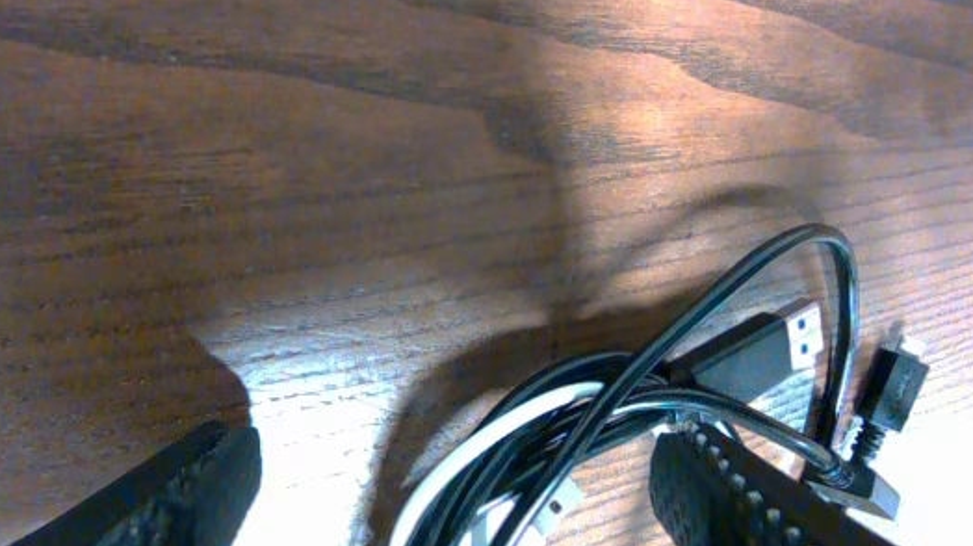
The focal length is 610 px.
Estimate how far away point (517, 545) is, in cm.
10.6
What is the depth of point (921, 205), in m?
0.164
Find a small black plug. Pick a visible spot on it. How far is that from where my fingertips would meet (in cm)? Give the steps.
Where the fingertips would meet: pixel (451, 457), depth ≈ 9.5 cm
Small black plug: pixel (895, 376), depth ≈ 16.6 cm
Ahead = object depth - fingertip depth = 16.6 - 9.5 = 7.1 cm
Right of the fingertips ≈ 12.3 cm
Down from the fingertips ≈ 0.3 cm
Distance = √(ahead² + right² + down²) = √(7.1² + 12.3² + 0.3²) = 14.2 cm
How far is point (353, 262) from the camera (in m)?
0.098
